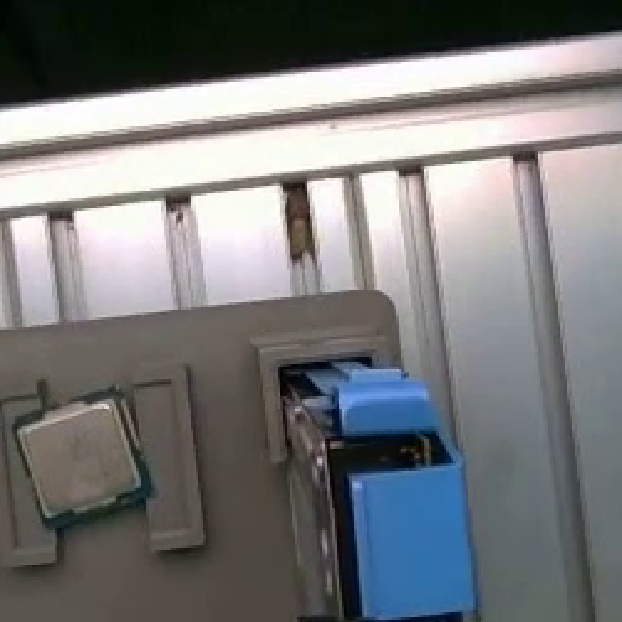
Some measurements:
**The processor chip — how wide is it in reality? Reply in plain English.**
Width-wise, the processor chip comes in at 3.5 cm.

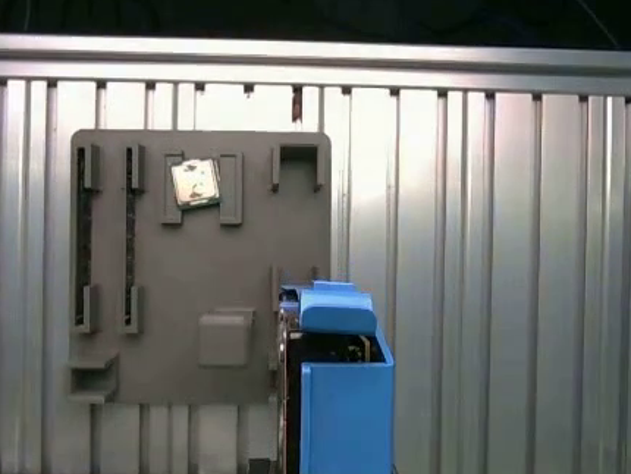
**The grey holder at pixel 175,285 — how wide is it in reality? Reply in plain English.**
Width-wise, the grey holder at pixel 175,285 comes in at 19.9 cm.

